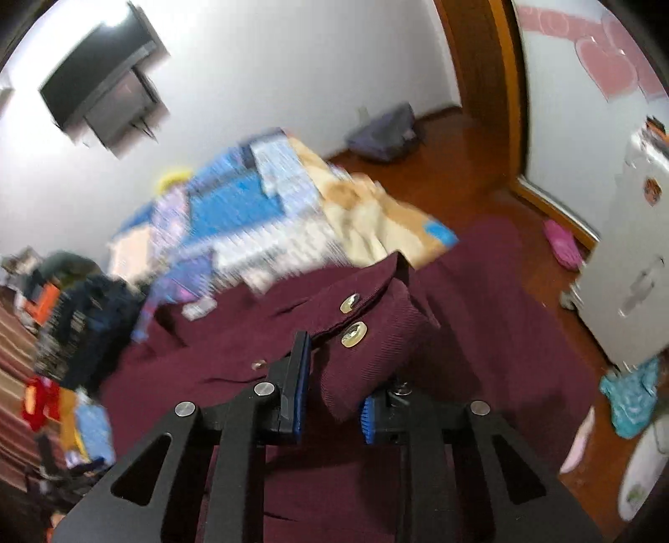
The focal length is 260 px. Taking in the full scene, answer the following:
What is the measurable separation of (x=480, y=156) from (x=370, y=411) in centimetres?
157.5

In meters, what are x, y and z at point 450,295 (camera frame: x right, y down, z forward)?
(0.104, 0.016, 0.201)

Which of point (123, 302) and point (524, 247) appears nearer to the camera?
point (123, 302)

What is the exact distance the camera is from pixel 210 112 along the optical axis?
3.643ft

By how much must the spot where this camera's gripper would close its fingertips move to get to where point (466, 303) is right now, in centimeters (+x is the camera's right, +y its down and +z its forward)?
(11.3, -1.5, 6.0)

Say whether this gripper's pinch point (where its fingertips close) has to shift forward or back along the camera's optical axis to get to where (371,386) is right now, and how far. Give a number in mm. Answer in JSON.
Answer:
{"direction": "back", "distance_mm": 49}

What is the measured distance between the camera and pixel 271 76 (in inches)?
43.30

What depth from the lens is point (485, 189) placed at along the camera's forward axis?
3.347 ft

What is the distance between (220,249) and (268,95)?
1.206m

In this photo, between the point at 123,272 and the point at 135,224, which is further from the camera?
the point at 135,224

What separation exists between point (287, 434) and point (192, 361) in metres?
0.280

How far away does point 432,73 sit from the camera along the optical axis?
53.00 inches

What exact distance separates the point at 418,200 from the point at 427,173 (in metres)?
0.233

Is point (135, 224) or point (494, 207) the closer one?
point (135, 224)

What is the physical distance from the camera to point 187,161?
1.238 metres

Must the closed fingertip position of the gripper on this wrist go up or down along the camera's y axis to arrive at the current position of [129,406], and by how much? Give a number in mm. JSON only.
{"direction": "down", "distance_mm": 164}

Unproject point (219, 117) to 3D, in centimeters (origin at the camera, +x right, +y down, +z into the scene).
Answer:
(-59.9, -89.5, 115.4)

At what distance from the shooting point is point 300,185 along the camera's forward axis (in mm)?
591

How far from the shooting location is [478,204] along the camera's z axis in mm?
985

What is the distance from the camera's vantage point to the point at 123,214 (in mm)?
1224

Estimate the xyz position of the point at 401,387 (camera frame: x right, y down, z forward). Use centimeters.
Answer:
(2.6, 3.8, 8.0)

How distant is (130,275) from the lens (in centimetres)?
60.2

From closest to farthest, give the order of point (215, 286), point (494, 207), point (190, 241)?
point (215, 286) → point (190, 241) → point (494, 207)

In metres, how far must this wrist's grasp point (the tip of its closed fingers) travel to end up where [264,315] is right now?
0.163

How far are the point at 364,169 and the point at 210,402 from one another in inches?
59.55

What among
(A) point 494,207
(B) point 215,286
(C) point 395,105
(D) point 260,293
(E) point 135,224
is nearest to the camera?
(D) point 260,293

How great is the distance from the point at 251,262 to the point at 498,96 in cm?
181.1
